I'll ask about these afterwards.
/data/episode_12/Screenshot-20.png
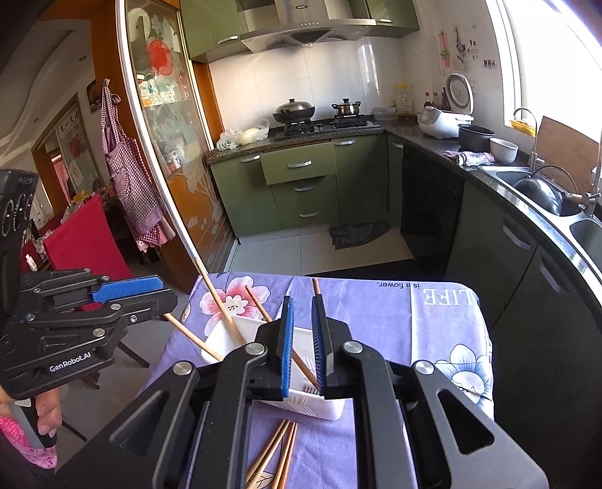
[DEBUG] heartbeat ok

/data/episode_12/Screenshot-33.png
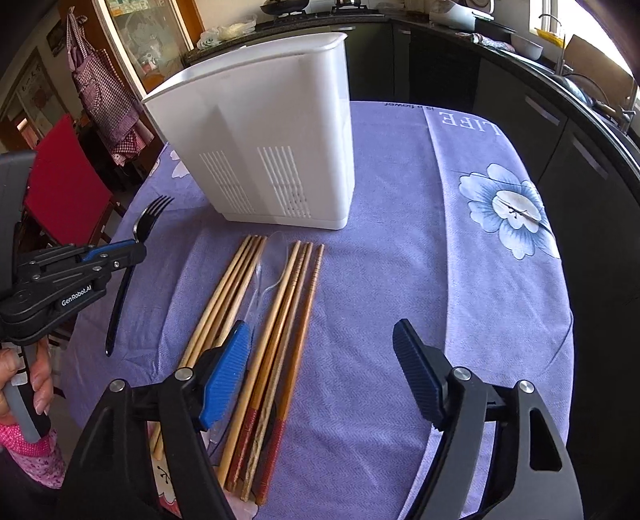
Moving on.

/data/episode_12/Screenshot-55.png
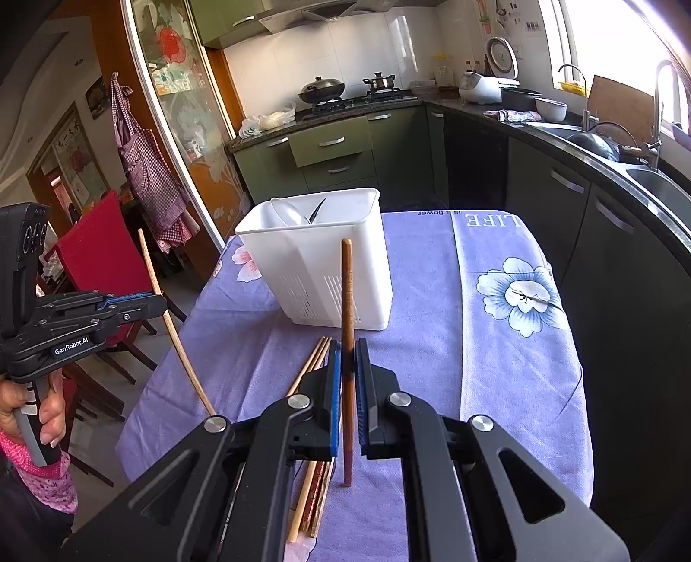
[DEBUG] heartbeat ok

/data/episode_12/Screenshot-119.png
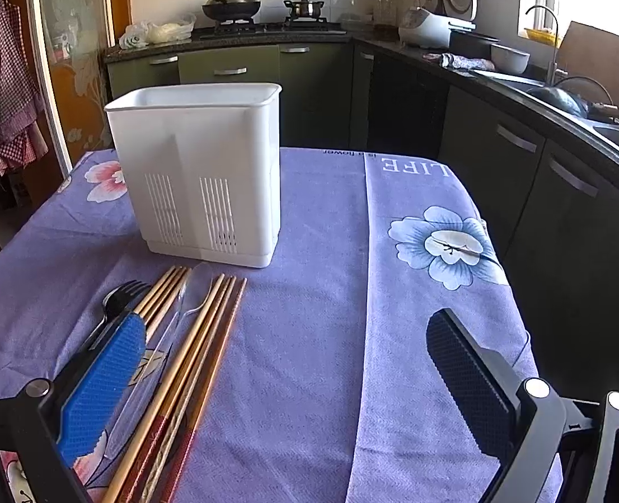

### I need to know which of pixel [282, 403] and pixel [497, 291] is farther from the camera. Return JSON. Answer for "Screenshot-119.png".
{"estimate": "pixel [497, 291]"}

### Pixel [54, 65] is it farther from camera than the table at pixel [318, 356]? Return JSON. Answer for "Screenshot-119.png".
{"estimate": true}

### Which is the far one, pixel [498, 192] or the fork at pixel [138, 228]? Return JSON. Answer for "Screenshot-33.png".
{"estimate": "pixel [498, 192]"}

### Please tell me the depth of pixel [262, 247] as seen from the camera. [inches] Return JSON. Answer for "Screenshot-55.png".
{"estimate_in": 10.1}

